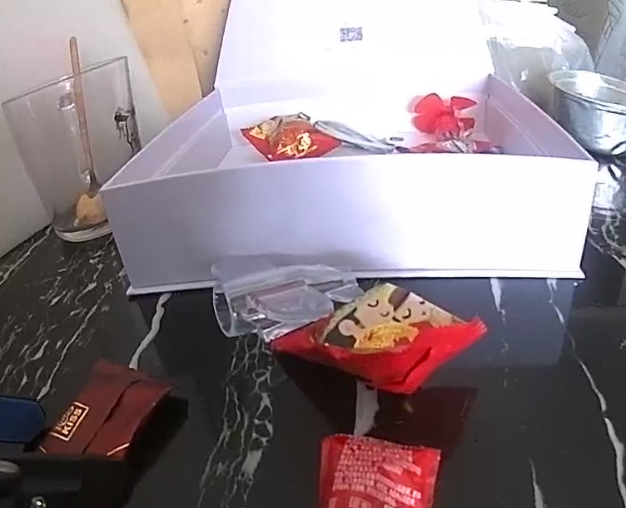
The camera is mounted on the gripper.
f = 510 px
The point at [464, 64] appears at a camera distance of 388 mm.
As the crow flies, the point at [375, 267] to the point at [464, 64] is 245 mm.
The estimated depth of the point at [498, 423] from the camera is 153 mm.
In this image, the depth of the point at [386, 120] is roughly 414 mm.
The camera sees the point at [161, 228] at a depth of 232 mm.
Given the point at [439, 416] and the point at [375, 267], the farther one from the lens is the point at [375, 267].
The estimated distance from the point at [498, 423] to the point at [161, 228] is 167 mm.
The range from the camera to the point at [151, 46] is 447 mm.
